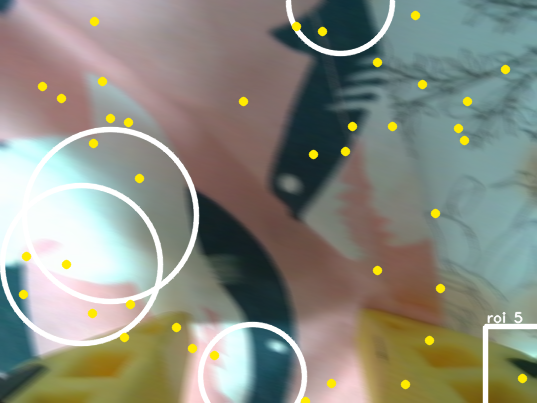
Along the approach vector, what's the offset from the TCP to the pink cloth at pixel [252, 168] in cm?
1.4 cm
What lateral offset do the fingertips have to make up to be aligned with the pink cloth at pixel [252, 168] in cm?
0.6 cm left
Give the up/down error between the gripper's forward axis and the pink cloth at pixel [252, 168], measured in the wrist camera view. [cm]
4.3 cm up
